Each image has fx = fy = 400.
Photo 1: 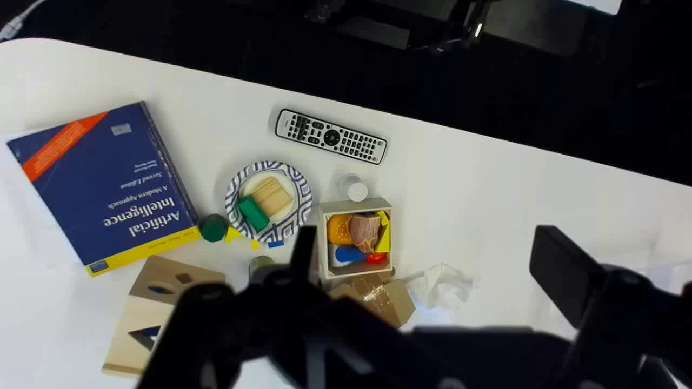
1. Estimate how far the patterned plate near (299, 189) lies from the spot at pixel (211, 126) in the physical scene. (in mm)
187 millimetres.
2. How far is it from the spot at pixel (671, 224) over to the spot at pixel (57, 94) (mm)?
1367 millimetres.
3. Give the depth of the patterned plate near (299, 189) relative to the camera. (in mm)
728 millimetres.
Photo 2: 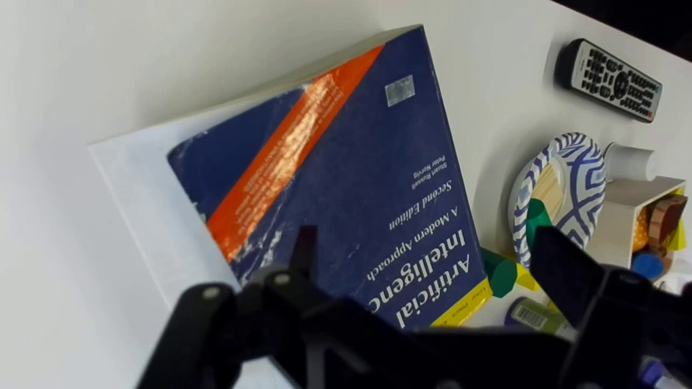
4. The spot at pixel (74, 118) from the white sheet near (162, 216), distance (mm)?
77 millimetres.
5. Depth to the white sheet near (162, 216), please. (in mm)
188 millimetres.
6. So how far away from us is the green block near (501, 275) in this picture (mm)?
367 millimetres.
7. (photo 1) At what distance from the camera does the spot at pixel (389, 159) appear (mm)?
781 millimetres.
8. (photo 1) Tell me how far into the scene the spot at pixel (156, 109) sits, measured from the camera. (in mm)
654 millimetres.
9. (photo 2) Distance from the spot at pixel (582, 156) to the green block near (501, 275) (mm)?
169 millimetres.
